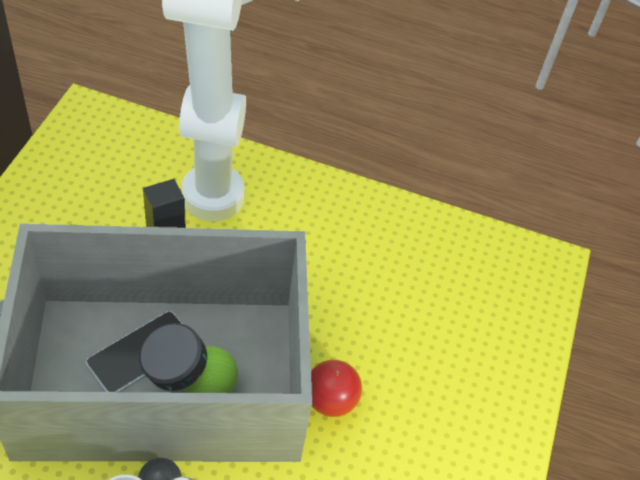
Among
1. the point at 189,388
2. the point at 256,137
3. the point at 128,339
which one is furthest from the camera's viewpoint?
the point at 256,137

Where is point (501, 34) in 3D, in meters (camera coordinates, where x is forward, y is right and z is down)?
(3.179, 0.638, -0.723)

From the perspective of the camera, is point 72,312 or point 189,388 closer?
point 189,388

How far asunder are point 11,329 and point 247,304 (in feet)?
1.185

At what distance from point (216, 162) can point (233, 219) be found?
12.4 cm

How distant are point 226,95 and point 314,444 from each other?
19.41 inches

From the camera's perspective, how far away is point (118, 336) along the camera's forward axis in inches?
51.15

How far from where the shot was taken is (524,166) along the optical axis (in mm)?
2799

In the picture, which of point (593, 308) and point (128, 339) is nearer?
point (128, 339)

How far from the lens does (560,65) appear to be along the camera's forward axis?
3108 mm

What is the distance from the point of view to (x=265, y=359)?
51.16 inches

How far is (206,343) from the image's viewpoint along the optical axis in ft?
4.285

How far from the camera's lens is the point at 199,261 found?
1.261m

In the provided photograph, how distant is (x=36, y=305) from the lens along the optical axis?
125.8cm

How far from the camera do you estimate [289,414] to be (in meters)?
1.100

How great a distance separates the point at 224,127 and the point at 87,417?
450 mm

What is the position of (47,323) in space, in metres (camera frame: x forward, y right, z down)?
(1.301, -0.392, 0.120)
